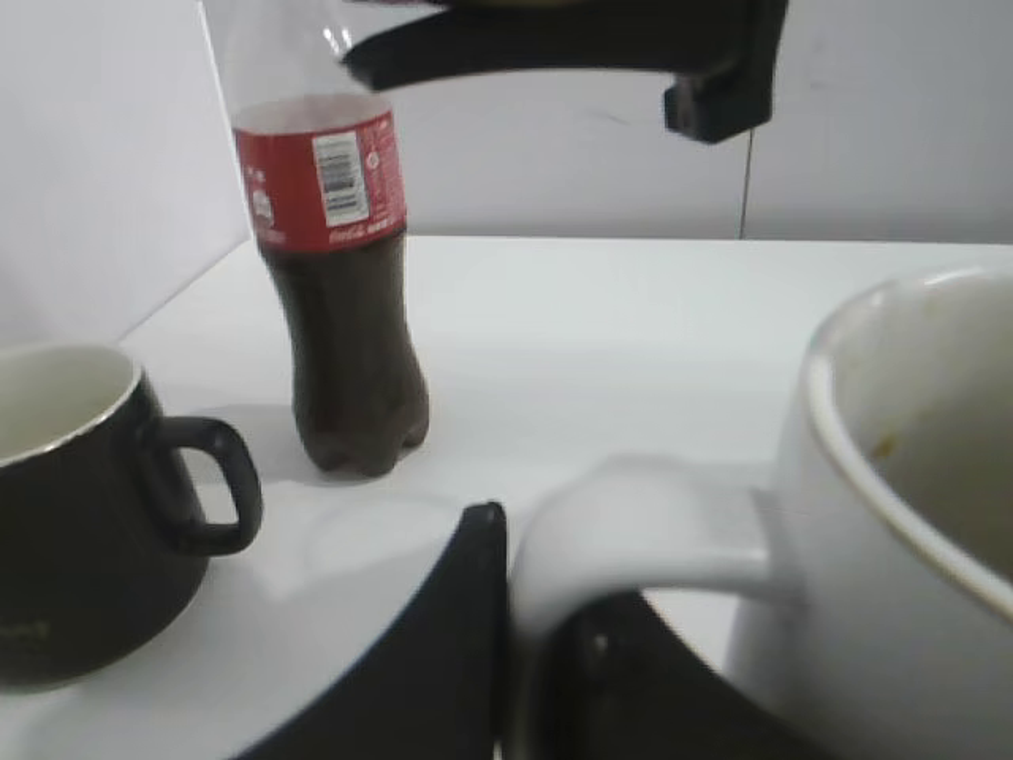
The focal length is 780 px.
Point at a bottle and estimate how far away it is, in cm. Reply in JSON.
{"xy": [314, 135], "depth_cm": 27.6}
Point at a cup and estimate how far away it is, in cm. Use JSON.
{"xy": [106, 537], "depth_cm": 25.4}
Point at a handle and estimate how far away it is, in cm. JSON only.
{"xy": [206, 539], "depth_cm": 28.3}
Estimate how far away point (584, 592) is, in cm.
8.8
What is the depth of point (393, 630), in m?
0.083
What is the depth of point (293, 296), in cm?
31.3
